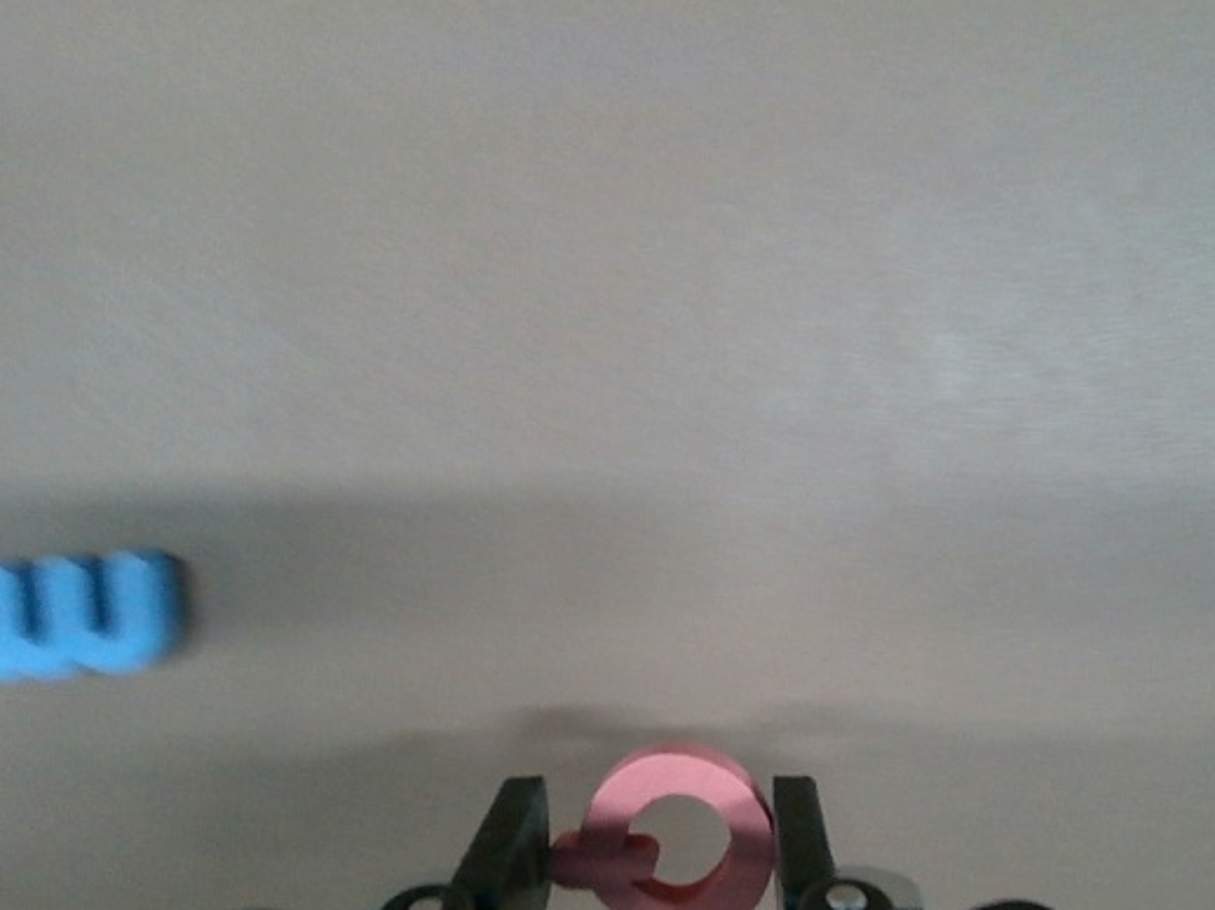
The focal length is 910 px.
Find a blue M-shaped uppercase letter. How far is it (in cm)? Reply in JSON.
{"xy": [52, 615], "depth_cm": 18.6}
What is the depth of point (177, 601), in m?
0.20
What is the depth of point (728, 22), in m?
0.20
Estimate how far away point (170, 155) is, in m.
0.19
